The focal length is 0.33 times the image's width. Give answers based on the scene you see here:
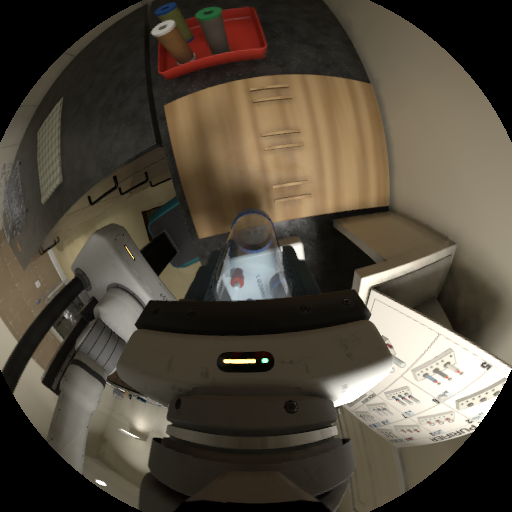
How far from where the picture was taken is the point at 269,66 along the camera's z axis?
0.170 meters

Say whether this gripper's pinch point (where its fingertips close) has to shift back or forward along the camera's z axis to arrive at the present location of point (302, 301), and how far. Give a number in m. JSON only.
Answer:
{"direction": "back", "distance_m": 0.091}

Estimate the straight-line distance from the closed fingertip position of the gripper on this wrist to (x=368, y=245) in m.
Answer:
0.171

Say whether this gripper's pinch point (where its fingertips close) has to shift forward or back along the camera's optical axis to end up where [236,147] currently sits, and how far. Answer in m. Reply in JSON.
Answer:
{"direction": "forward", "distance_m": 0.082}

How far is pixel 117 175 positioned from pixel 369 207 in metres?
0.678

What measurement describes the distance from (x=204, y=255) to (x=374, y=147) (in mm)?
432

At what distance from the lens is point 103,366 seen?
0.656 feet

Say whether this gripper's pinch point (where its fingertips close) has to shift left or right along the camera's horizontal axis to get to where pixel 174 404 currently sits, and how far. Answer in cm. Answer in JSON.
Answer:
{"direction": "left", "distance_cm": 2.1}

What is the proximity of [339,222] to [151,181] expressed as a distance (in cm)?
96.6

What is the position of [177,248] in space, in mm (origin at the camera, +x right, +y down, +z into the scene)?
(-494, -47, 984)

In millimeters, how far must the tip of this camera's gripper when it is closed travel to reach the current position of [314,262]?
245

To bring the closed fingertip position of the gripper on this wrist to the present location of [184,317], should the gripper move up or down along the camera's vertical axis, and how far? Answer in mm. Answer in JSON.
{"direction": "down", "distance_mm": 27}

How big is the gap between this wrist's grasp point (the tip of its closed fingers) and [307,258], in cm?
23.1

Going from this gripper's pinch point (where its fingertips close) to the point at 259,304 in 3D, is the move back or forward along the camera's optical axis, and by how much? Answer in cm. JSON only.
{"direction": "back", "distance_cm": 9.0}

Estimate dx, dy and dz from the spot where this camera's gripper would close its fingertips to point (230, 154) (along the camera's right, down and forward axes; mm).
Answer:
(-40, -175, 87)

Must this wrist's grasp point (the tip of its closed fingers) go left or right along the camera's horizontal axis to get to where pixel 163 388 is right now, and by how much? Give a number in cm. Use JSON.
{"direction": "left", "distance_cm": 2.8}

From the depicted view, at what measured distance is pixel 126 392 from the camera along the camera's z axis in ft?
4.379

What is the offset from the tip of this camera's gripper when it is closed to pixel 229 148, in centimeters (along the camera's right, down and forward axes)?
(-4.2, -18.5, 8.2)

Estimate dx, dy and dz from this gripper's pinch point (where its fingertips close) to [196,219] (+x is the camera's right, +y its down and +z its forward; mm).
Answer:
(-111, -71, 141)

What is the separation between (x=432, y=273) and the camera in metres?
0.148
